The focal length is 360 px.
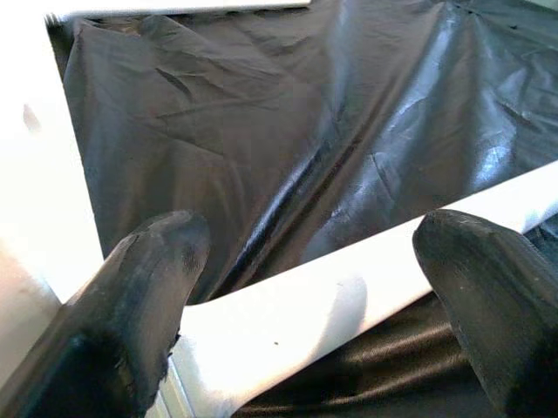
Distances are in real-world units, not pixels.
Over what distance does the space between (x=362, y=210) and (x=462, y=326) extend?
14.6 centimetres

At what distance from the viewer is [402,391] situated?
0.15 meters

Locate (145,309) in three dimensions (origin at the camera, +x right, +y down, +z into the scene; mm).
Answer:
(-25, 19, 64)

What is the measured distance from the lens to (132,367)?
6.2 cm

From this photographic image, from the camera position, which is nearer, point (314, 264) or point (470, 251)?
point (470, 251)

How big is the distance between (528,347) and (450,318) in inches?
1.14

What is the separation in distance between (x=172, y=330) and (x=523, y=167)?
291 millimetres

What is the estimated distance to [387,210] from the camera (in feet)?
0.75

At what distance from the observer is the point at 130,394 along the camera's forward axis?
0.06 meters

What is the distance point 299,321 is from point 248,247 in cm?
6.6

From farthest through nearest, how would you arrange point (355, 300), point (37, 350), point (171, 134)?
point (171, 134) > point (355, 300) > point (37, 350)

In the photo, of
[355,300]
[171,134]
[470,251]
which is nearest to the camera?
[470,251]

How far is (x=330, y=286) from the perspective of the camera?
150mm

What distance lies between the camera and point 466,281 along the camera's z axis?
0.261ft

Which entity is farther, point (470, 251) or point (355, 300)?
point (355, 300)

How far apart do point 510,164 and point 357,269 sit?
194mm

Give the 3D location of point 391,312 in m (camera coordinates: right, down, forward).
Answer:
(0.049, 0.047, 0.158)

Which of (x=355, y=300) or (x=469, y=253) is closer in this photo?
(x=469, y=253)

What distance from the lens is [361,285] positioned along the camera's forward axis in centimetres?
15.4

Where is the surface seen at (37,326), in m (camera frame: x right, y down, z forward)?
(-0.050, 0.024, 0.072)

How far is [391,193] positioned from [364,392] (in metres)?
0.13

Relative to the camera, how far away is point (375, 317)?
154mm

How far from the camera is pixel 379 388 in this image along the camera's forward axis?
0.15 meters
